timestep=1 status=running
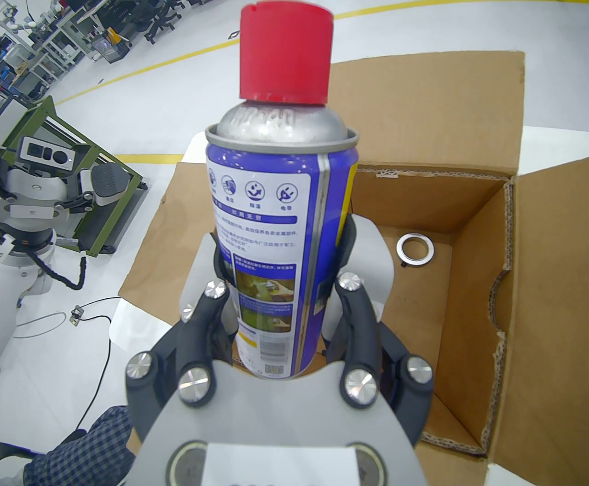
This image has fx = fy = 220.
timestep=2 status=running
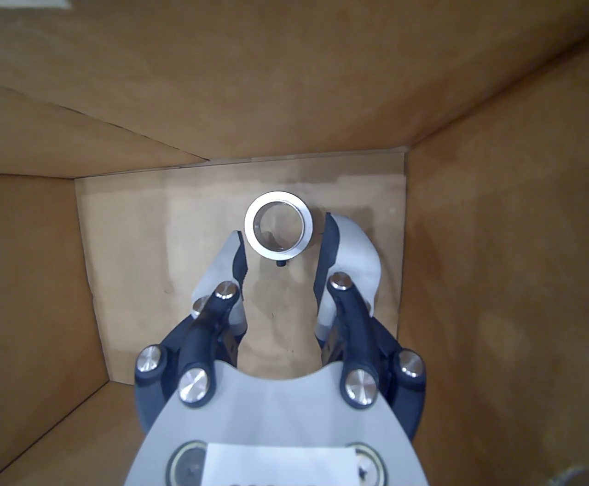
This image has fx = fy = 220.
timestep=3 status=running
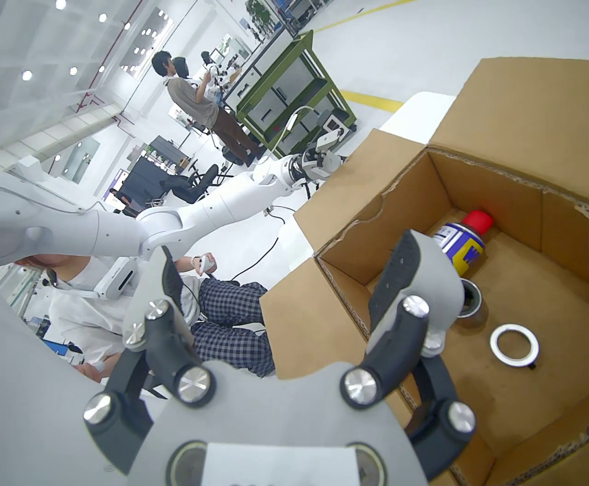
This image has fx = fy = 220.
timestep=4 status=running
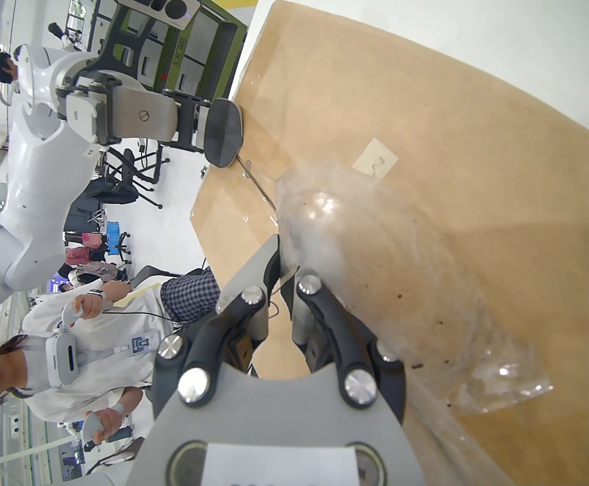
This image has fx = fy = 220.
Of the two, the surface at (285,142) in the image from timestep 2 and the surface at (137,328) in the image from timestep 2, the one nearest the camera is the surface at (285,142) in the image from timestep 2.
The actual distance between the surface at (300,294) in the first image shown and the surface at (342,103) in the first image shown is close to 23.9 cm.
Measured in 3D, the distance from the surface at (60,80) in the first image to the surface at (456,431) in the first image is 715.6 cm.
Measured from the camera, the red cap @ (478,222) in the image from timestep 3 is 30.1 cm away.
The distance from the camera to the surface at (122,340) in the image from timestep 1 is 47.9 cm.
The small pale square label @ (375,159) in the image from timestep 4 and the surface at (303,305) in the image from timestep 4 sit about 8.7 cm from each other.
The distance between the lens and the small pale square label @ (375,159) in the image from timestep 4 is 11.8 cm.
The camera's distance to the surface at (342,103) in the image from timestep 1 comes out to 24.6 cm.
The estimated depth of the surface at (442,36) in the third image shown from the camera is 160.7 cm.
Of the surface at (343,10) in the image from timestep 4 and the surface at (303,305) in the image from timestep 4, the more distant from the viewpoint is the surface at (343,10) in the image from timestep 4.
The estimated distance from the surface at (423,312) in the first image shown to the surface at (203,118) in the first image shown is 208.5 cm.
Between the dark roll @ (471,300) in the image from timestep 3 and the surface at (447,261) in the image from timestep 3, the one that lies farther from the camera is the dark roll @ (471,300) in the image from timestep 3.
